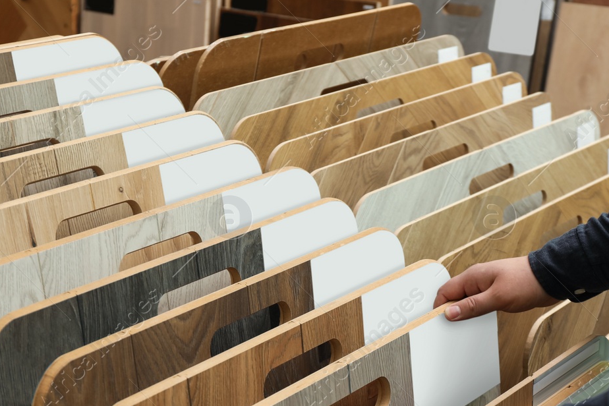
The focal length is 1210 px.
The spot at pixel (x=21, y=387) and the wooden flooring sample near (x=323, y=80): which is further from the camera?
The wooden flooring sample near (x=323, y=80).

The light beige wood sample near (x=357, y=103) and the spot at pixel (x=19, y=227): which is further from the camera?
The light beige wood sample near (x=357, y=103).

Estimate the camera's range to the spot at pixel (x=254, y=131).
Approx. 149.9 centimeters.

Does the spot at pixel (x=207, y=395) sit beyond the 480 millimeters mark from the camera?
Yes.

